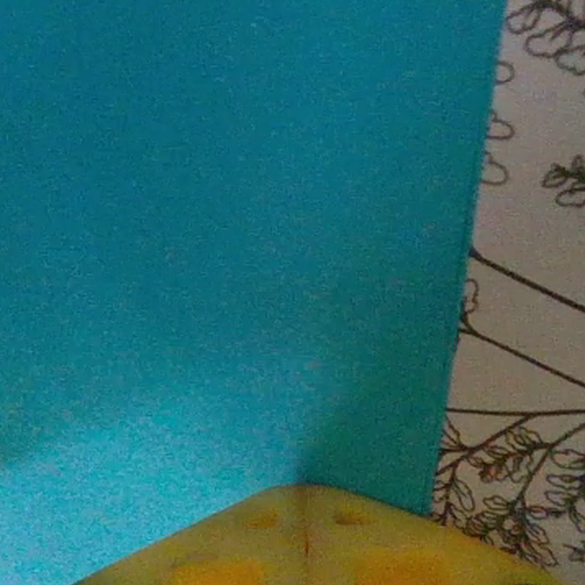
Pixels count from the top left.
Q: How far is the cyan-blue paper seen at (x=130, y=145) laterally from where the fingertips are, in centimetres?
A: 2.2 cm to the left to line up with the cyan-blue paper seen at (x=130, y=145).
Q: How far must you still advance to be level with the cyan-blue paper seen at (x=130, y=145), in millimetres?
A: Still 8 mm.
